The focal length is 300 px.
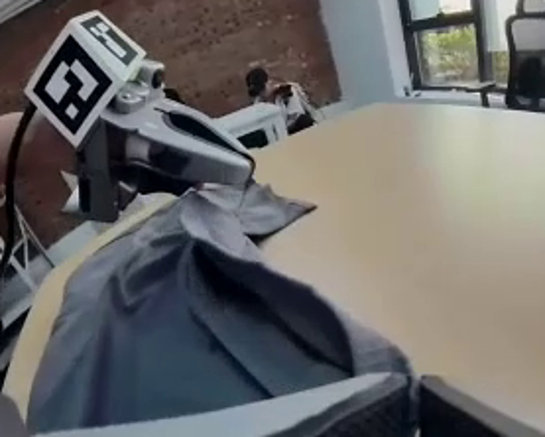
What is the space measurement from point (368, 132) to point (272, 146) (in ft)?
0.911

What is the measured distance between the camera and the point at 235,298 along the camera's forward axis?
27.5 cm

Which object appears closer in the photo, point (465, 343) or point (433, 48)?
point (465, 343)

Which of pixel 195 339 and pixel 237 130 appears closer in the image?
pixel 195 339

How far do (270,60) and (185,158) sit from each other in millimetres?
3568

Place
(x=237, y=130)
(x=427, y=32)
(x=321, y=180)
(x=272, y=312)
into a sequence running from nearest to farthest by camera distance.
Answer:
(x=272, y=312)
(x=321, y=180)
(x=237, y=130)
(x=427, y=32)

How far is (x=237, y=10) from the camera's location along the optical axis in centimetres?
310.0

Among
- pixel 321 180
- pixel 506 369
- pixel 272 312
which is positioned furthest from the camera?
pixel 321 180

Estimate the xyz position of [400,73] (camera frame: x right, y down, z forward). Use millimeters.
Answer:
(1180, -1521, 2693)

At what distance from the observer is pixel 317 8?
3.273m

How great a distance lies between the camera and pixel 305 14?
327.4cm

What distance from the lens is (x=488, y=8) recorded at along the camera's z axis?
1623 mm

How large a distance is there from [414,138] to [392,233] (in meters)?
0.289

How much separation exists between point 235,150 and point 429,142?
32.8cm

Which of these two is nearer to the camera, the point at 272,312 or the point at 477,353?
the point at 477,353

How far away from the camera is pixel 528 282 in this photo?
15.2 centimetres

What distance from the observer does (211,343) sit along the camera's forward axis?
0.230 meters

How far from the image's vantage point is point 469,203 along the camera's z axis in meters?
0.259

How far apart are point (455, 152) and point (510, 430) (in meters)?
0.418

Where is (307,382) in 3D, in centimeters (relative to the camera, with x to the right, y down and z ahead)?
(1.5, 9.7, 16.7)

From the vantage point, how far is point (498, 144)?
0.342 m

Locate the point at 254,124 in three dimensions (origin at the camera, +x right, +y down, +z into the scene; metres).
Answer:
(-0.103, -0.458, 1.533)

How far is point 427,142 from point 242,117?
52.04 inches
